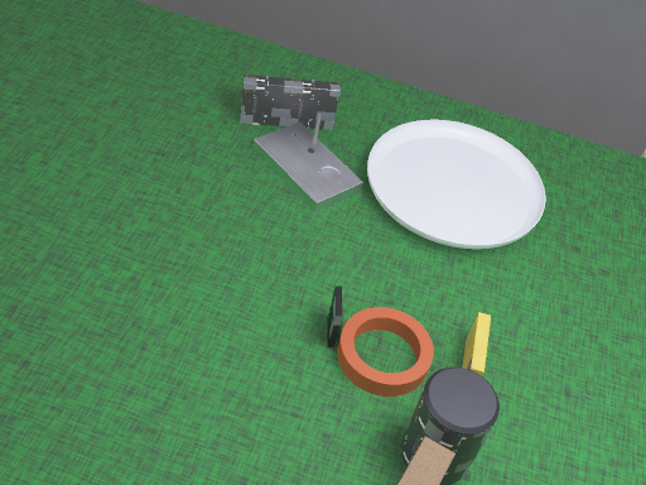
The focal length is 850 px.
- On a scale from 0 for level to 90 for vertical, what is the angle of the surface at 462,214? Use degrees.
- ~0°.
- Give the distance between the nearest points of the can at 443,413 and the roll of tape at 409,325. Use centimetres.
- ~3.9cm.
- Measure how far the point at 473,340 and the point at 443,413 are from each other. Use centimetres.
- ~16.4cm.
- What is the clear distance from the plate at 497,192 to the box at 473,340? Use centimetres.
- ~12.9cm.
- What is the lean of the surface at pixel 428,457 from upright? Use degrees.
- ~90°.
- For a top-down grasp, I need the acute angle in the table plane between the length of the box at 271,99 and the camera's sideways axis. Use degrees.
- ~4°.
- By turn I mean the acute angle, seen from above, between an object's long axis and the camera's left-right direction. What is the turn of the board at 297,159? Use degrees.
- ~52°.
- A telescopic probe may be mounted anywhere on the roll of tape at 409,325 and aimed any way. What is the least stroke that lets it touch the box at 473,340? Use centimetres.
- ~3.8cm.
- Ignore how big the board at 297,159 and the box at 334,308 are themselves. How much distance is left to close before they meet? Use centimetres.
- ~17.1cm.
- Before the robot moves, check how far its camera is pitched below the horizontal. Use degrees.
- ~46°.
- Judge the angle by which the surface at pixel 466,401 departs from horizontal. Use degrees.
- ~0°.
